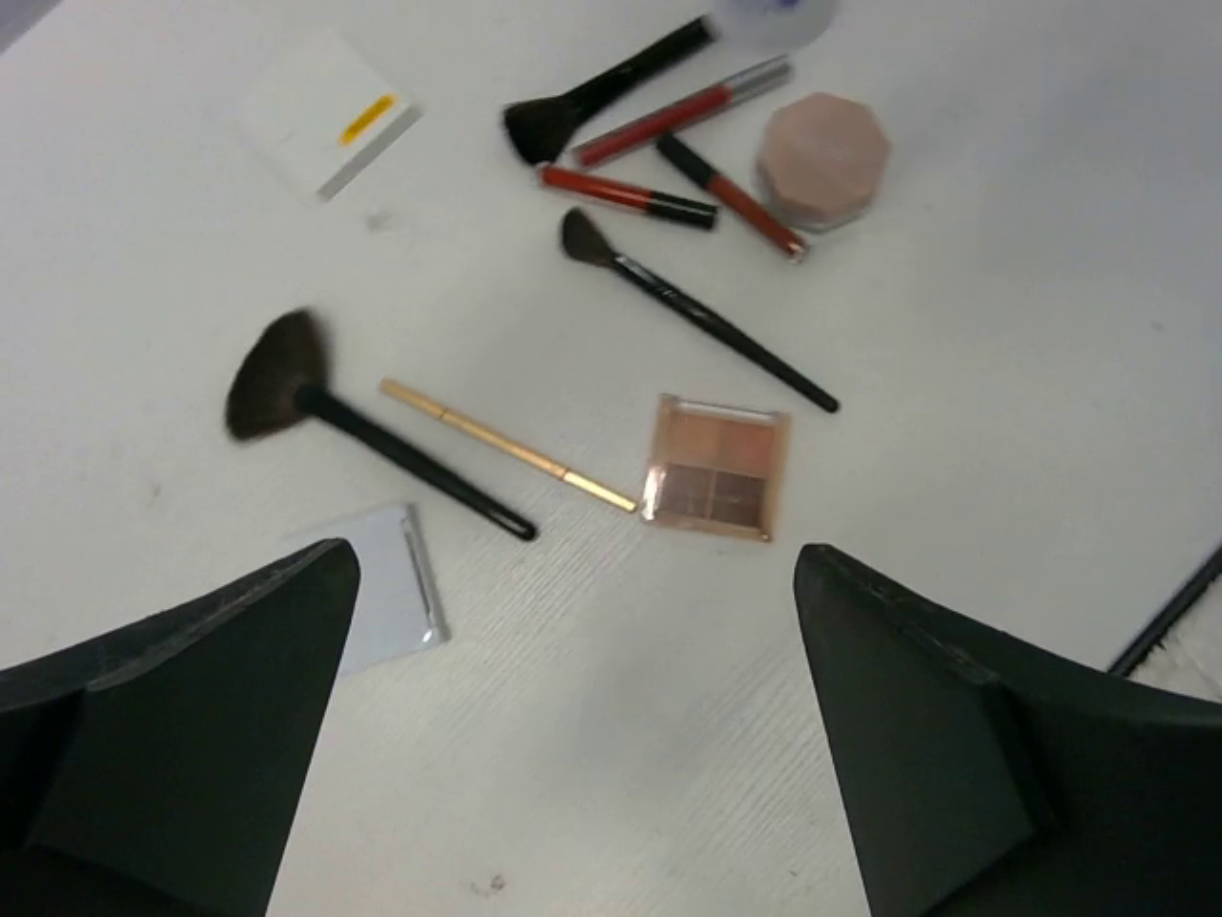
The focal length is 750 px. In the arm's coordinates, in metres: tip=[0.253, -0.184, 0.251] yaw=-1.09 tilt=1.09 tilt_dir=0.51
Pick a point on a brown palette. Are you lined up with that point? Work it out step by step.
Brown palette: pixel (720, 469)
Spot straight below the gripper: (614, 597)
Gap right in the picture ~ 0.053 m
Gap up in the picture ~ 0.066 m
Picture right, in the arm's axes = (cos(yaw), sin(yaw)) = (cos(-1.09), sin(-1.09)) = (0.462, -0.887)
Picture up, in the arm's axes = (-sin(yaw), cos(yaw)) = (0.887, 0.462)
Move = gap right * picture right + gap up * picture up = 0.053 * (0.462, -0.887) + 0.066 * (0.887, 0.462) = (0.083, -0.017) m
Goal = tip + move = (0.253, -0.184) + (0.083, -0.017) = (0.336, -0.201) m
Length of the move = sqrt(0.083**2 + (-0.017)**2) = 0.085 m
Lined up (within 0.02 m)? 0.085 >= 0.02, so no
